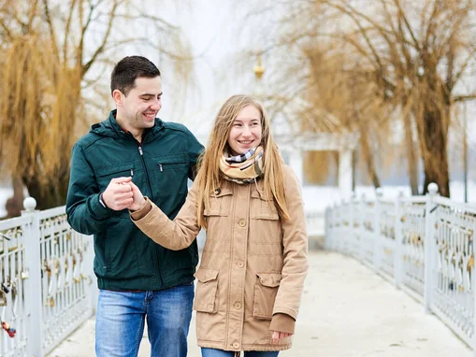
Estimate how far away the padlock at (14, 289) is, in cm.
525.4
